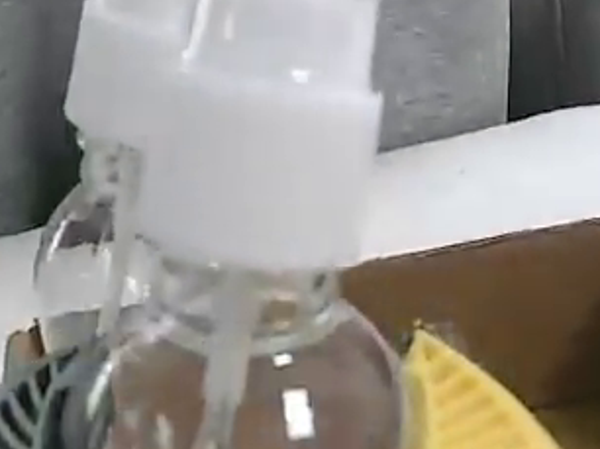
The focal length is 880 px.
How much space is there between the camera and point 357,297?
211 mm

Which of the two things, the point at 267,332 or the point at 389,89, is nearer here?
the point at 267,332

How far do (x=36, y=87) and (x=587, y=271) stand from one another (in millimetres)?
218

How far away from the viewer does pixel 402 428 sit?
103 millimetres

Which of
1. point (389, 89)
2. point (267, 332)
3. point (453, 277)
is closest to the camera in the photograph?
point (267, 332)

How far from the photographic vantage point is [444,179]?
34.6 cm

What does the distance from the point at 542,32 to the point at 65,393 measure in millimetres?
382

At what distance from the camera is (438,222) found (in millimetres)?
319

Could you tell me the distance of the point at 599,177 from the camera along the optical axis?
0.339m

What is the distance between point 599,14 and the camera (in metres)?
0.433

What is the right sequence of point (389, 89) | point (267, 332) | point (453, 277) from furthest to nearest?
1. point (389, 89)
2. point (453, 277)
3. point (267, 332)

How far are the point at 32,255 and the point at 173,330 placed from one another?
22.5 centimetres

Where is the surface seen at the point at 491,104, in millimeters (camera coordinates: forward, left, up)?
(392, -82, 52)

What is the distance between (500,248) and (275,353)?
5.05 inches

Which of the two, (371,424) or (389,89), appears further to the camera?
(389,89)

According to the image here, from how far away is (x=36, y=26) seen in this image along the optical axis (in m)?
0.325

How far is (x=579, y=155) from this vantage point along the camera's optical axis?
355 millimetres

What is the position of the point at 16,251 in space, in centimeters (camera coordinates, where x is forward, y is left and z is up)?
(30.9, 10.1, -1.0)

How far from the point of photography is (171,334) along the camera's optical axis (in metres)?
0.097

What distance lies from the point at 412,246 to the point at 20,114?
0.528ft

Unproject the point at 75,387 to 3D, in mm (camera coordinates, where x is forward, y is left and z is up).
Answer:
(102, 26, -19)

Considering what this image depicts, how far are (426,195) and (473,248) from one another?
0.406ft

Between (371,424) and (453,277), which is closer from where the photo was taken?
(371,424)
